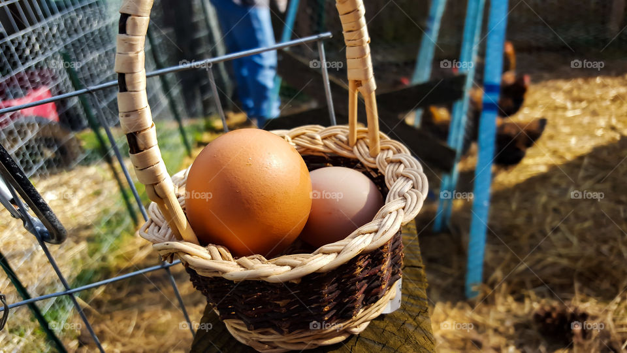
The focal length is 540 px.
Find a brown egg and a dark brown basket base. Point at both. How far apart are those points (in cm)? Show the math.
Brown egg: pixel (248, 193), depth ≈ 21.4 cm
Dark brown basket base: pixel (311, 287), depth ≈ 19.5 cm
Gap in the image plane ≈ 4.2 cm
Depth gap = 21.4 - 19.5 = 1.9 cm
Straight-line distance = √(gap in the image plane² + depth gap²) = √(4.2² + 1.9²) = 4.6 cm
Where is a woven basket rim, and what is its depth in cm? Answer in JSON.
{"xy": [327, 254], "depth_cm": 19.2}
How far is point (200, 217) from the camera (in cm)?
21.6
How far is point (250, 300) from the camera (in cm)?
19.8
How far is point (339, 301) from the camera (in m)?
0.20
